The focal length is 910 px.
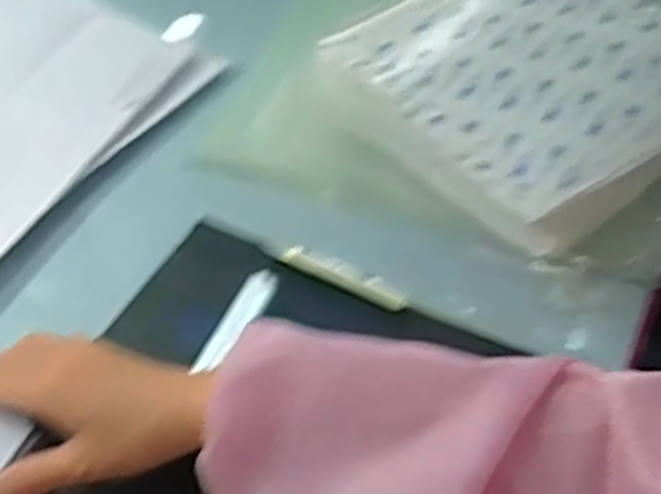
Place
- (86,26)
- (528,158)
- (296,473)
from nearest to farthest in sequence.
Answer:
(296,473)
(528,158)
(86,26)

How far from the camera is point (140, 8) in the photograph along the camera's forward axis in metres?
1.148

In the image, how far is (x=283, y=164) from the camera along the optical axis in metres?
0.640

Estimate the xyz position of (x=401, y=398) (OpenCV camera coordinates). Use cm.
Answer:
(3.4, 7.3, 43.4)

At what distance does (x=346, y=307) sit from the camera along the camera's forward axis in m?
0.566

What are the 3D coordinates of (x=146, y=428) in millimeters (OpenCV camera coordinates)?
(-93, 92, 456)

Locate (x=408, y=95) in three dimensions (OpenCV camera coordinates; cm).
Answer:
(5.0, -9.8, 59.9)

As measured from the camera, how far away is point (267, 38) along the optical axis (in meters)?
1.136

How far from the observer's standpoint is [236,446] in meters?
0.428

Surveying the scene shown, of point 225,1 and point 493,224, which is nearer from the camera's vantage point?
point 493,224

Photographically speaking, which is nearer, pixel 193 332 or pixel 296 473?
pixel 296 473

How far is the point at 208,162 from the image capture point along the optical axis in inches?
25.57

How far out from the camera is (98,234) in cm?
63.1

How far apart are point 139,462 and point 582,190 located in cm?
30.1

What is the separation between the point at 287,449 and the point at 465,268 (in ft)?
0.641

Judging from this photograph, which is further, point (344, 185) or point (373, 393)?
point (344, 185)

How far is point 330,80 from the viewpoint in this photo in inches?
24.70

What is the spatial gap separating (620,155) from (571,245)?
63 millimetres

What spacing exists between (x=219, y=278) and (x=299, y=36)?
22.58 inches

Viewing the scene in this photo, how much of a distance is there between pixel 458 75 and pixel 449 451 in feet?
0.901

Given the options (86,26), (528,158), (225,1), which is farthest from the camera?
(225,1)

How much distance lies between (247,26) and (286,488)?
80.2 centimetres

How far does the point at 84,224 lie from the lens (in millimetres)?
633
